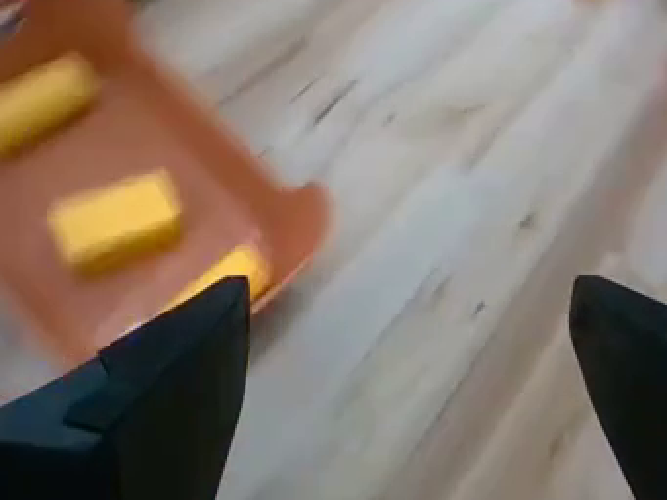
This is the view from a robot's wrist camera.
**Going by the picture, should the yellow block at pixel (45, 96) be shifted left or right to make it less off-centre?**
right

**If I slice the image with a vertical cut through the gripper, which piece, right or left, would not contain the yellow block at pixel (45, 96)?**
right

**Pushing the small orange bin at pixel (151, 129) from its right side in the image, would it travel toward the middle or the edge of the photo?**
the edge

